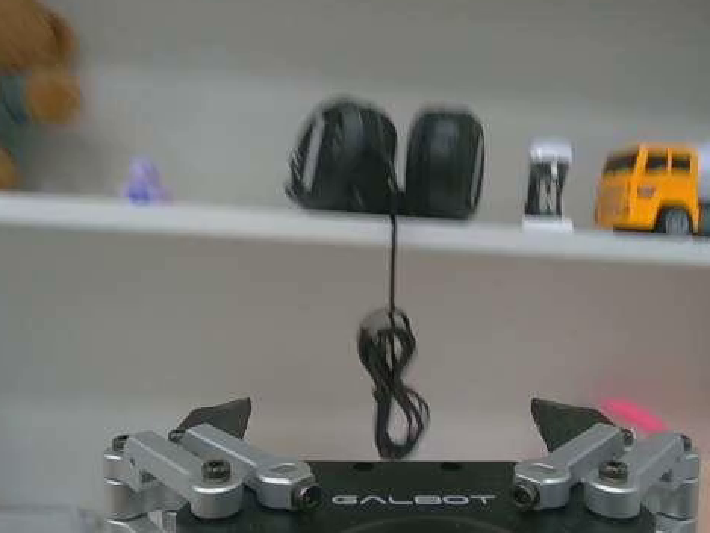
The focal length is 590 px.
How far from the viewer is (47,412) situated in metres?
0.644

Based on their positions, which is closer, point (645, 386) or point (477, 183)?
point (477, 183)

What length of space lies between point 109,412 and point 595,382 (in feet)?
1.830

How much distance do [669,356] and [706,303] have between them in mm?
79

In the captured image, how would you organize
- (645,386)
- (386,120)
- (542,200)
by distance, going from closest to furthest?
(386,120) → (542,200) → (645,386)

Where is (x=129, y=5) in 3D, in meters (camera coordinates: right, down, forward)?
(-0.243, -0.281, 0.641)

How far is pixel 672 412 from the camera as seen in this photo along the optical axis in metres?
0.710

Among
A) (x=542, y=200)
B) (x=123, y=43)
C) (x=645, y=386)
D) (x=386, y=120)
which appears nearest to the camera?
(x=386, y=120)

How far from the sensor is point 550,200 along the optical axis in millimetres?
516

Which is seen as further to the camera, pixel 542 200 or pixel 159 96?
pixel 159 96

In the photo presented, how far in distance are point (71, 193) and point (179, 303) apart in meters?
0.166

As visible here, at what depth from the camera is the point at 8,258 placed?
63.4 centimetres

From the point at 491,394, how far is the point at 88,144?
0.529 meters

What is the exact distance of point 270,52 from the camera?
65.6 cm

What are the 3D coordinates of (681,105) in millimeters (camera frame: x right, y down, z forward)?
(392, -193, 701)

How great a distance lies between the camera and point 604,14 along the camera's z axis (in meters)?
0.688

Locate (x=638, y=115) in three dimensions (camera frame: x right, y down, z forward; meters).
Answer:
(0.336, -0.179, 0.697)

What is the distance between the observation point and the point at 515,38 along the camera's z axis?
679 mm

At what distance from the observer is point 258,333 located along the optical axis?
65.9cm

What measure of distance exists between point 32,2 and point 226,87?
0.199m

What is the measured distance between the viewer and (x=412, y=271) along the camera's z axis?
67.2 centimetres

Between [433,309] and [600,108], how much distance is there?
30.8 cm

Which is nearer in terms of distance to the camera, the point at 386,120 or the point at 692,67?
the point at 386,120
